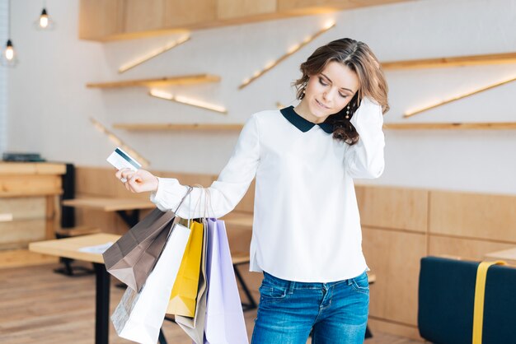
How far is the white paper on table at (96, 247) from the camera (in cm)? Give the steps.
Opposite edges: (79, 250), (113, 243)
True size ~ 16.4 cm
Size in the image = sqrt((113 - 79)**2 + (250 - 243)**2) = 35 px
Focal length ~ 710 px
Depth = focal length * true size / size in the image = 710 * 16.4 / 35 = 332.7 cm
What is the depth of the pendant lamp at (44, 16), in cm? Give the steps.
Opposite edges: (43, 0), (54, 27)
True size ~ 23.0 cm
Size in the image = sqrt((54 - 43)**2 + (27 - 0)**2) = 29 px
Depth = focal length * true size / size in the image = 710 * 23.0 / 29 = 563.1 cm
